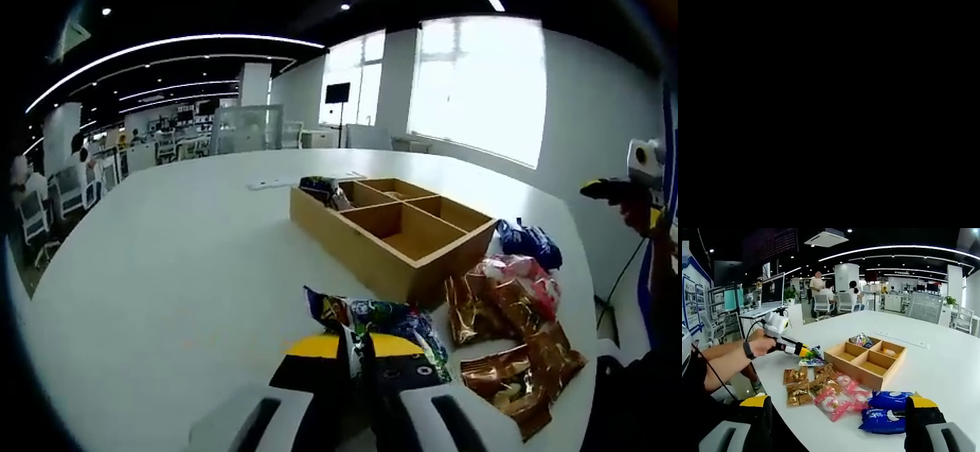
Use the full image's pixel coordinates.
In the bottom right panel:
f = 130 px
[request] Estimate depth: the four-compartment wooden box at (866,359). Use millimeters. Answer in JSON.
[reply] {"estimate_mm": 394}
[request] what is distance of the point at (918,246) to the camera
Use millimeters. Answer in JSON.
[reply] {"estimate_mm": 2286}
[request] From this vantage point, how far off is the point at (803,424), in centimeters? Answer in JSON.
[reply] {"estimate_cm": 20.8}
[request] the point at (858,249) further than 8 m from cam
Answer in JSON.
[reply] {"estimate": false}
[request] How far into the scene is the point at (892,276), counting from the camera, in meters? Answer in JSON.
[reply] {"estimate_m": 4.936}
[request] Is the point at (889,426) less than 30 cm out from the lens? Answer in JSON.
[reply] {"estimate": true}
